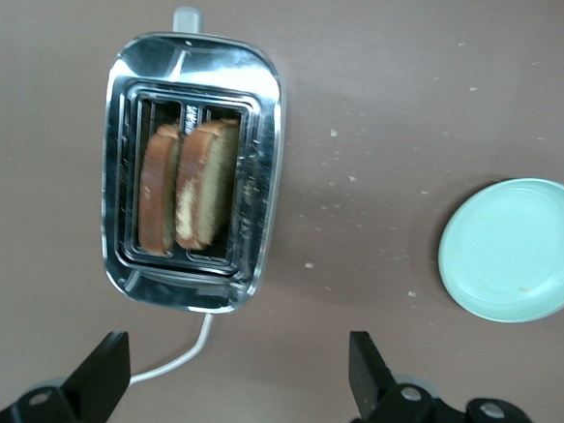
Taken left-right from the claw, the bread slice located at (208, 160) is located 3.3cm left.
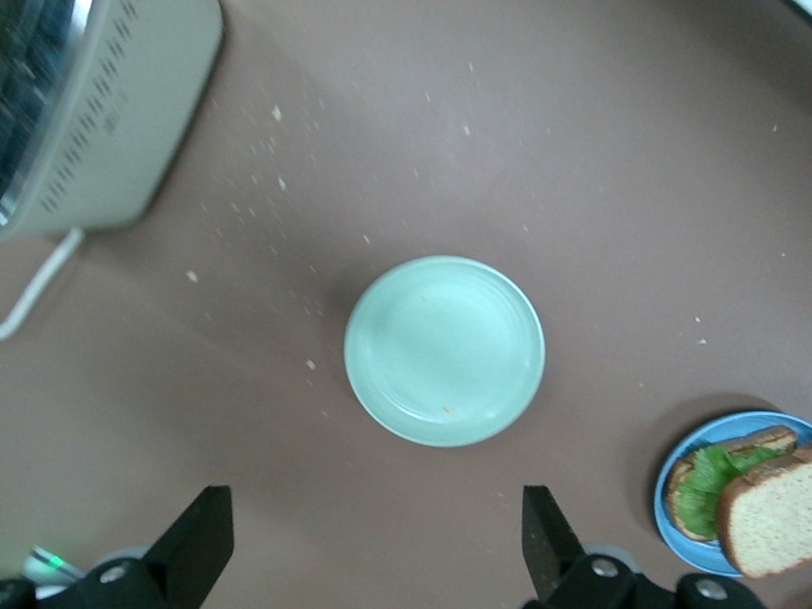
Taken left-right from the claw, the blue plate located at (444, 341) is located 4.5cm right.
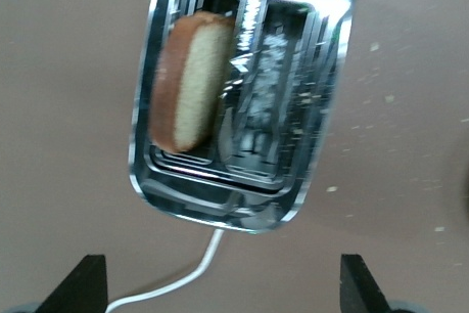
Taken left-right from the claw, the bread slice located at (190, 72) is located 3.0cm left.
